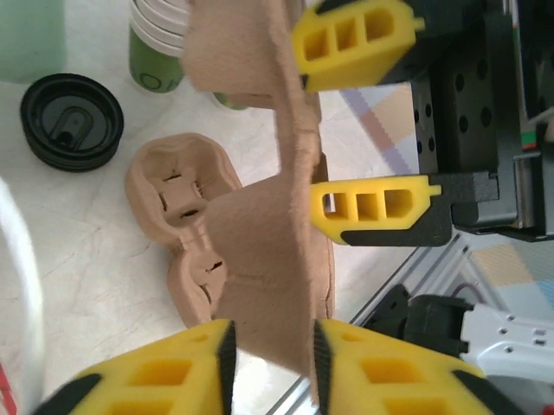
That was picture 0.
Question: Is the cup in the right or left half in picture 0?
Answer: left

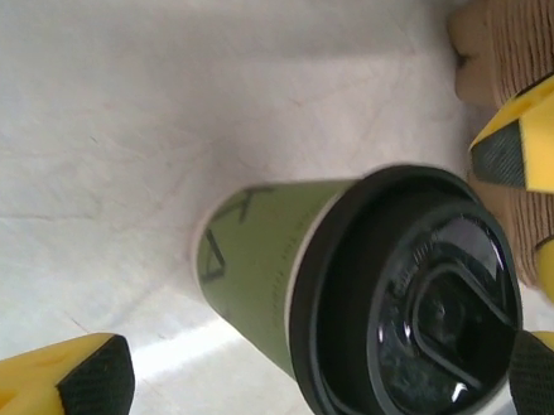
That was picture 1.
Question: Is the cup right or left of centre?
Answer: right

